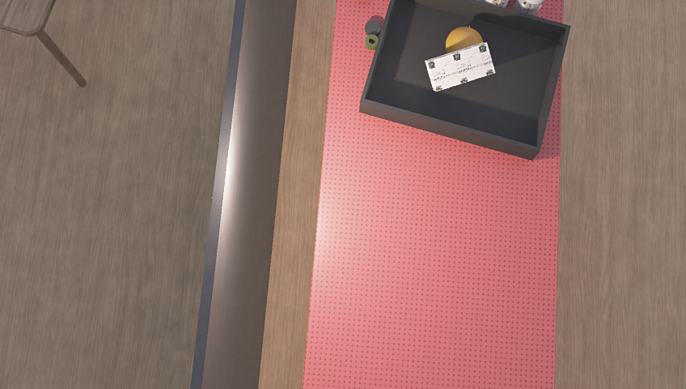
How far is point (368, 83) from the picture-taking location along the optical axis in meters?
1.81

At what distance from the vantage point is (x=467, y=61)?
1.77 metres

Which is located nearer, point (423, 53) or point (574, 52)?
point (423, 53)

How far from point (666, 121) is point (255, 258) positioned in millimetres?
1470

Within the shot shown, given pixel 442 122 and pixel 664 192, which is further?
pixel 664 192

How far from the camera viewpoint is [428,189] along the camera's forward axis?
1.84 metres

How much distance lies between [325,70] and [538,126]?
108.3 cm

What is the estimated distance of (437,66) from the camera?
177.0cm

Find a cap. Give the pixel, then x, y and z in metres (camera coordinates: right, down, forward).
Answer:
[372, 27], at (0.067, -0.380, 1.910)

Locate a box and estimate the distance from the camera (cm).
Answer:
(459,66), 177.0 cm

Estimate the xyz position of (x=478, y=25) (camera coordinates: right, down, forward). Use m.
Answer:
(0.312, -0.388, 1.923)

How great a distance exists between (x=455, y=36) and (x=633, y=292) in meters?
1.22

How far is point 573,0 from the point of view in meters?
2.84

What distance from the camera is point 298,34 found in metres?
2.81

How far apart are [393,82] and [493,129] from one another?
247 mm

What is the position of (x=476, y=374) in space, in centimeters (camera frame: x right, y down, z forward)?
(28.1, 37.7, 175.4)

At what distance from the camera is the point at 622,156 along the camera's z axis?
2723mm

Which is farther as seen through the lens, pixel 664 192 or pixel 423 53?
pixel 664 192

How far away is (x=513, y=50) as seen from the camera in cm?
191.1
